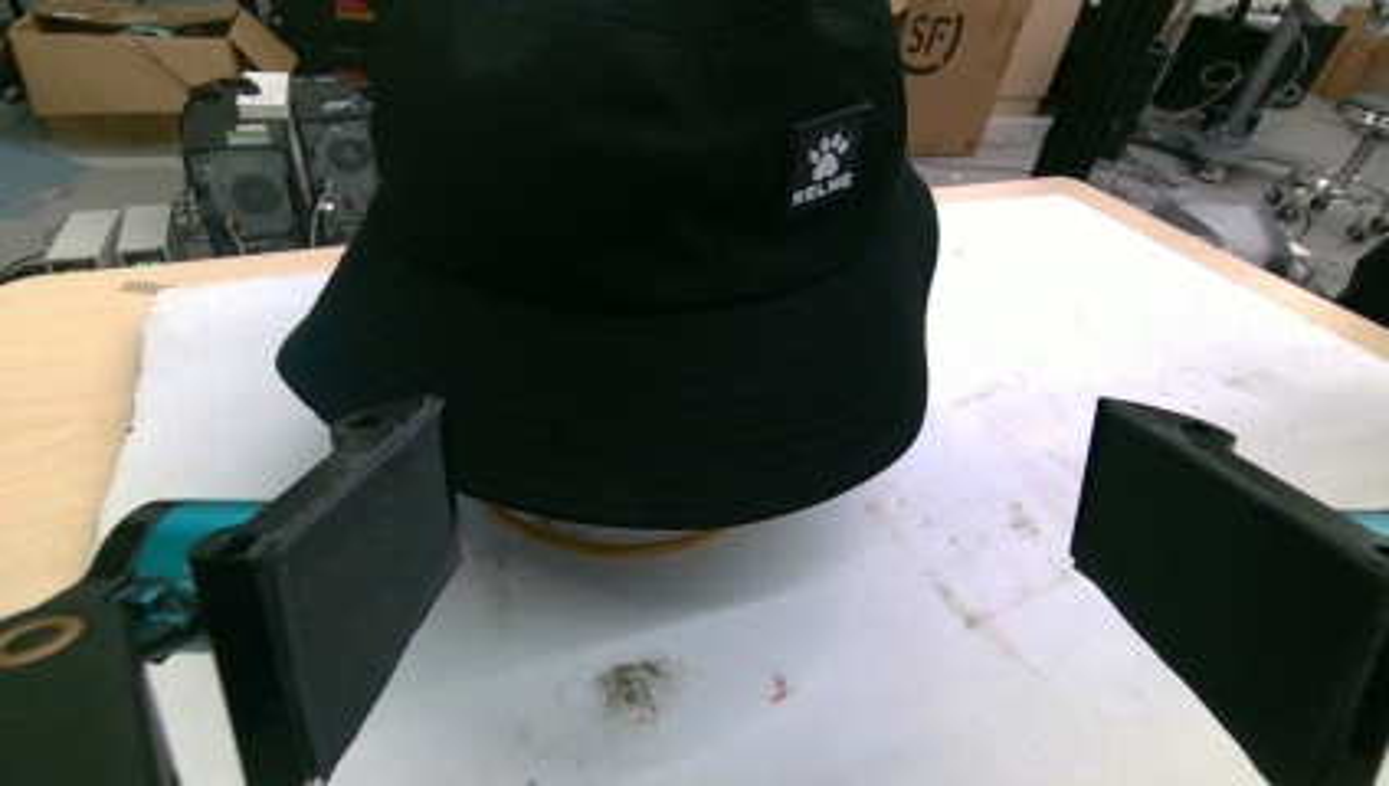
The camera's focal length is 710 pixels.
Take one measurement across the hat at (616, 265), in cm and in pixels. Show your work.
True size ≈ 22.2 cm
Edges: (342, 265), (932, 265)
Apparent size = 932 − 342 = 590 px
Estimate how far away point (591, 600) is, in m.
0.290
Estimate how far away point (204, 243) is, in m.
1.454
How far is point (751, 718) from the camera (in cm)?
25.7
